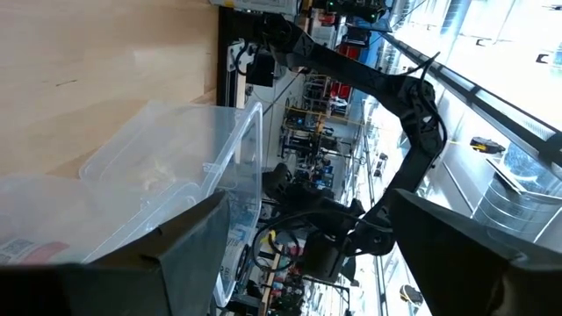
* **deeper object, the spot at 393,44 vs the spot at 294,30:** The spot at 393,44
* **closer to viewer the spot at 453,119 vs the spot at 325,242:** The spot at 325,242
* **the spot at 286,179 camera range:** 52.0 centimeters
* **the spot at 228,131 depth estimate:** 31.5 centimeters
